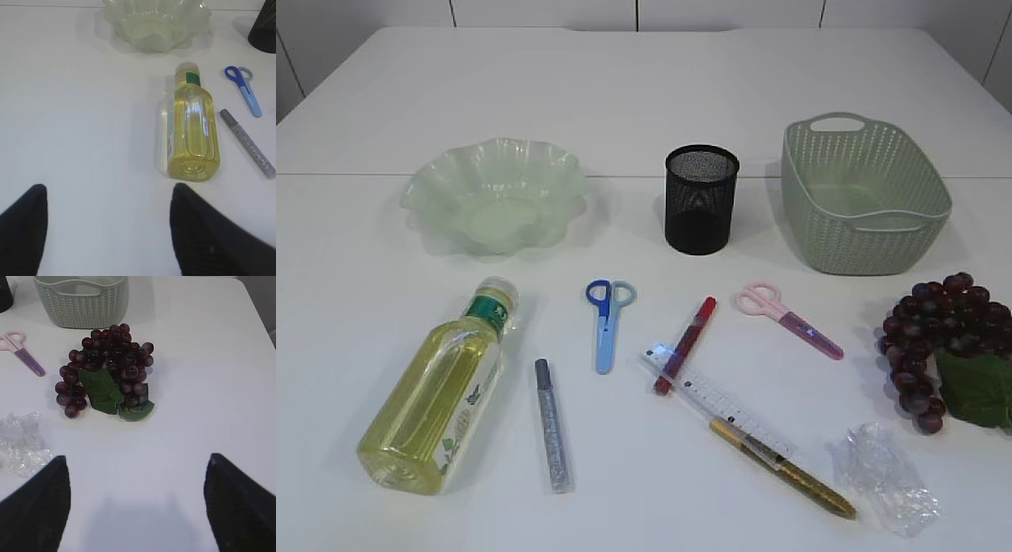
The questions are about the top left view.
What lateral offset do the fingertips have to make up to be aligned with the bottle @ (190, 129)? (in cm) right by 11.1
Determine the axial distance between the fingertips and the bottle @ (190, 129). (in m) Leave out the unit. 0.251
